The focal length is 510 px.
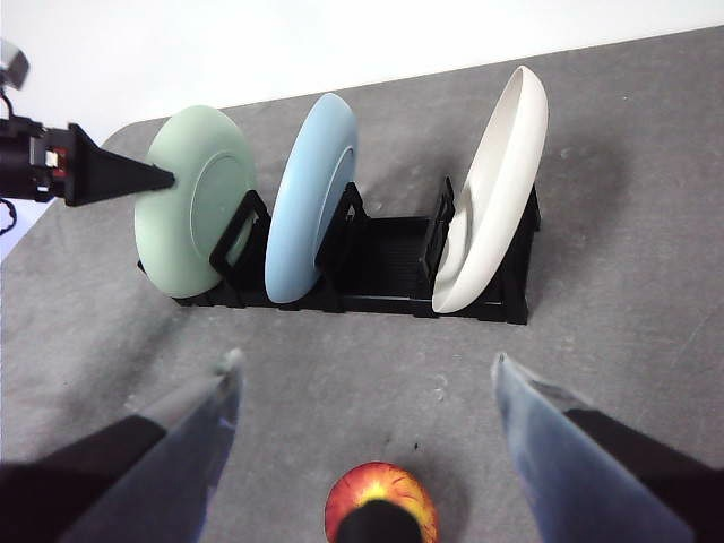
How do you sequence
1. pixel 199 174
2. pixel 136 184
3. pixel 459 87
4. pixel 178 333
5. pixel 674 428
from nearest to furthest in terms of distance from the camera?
pixel 674 428 < pixel 136 184 < pixel 199 174 < pixel 178 333 < pixel 459 87

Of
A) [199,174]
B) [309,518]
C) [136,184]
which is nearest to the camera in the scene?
[309,518]

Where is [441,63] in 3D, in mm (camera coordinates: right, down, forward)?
(101, -295, 731)

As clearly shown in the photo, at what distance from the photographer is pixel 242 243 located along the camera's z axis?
1.922 ft

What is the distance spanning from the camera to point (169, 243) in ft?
1.542

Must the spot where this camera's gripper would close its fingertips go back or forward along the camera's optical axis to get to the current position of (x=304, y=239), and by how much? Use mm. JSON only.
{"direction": "forward", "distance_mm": 273}

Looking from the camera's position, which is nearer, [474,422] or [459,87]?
[474,422]

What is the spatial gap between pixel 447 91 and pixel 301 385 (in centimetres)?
44.8

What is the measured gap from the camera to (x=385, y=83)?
767 mm

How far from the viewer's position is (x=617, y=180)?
19.54 inches

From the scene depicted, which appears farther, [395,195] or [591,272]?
[395,195]

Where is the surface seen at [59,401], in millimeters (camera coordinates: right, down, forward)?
(-354, 149, 582)

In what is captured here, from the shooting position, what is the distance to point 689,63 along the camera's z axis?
560 millimetres

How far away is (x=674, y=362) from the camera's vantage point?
374 mm

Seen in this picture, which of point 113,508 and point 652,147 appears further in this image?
point 652,147

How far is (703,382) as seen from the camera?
35.9cm

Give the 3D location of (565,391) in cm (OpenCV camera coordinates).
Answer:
(4.2, 2.7, 11.1)

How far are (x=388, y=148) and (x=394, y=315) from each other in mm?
264

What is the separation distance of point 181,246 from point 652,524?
46.6 cm

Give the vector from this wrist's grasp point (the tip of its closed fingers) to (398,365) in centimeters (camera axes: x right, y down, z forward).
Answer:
(2.5, 6.0, 32.2)

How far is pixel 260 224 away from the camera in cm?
60.6

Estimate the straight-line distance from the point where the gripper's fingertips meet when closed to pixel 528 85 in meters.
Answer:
0.275

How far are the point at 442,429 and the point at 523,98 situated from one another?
0.252 metres

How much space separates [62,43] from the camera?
891 mm

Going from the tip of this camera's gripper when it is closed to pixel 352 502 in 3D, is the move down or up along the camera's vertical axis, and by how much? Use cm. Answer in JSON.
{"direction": "down", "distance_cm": 12.4}

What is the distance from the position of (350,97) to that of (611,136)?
391 millimetres

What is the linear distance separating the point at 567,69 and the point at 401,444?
49.6 centimetres
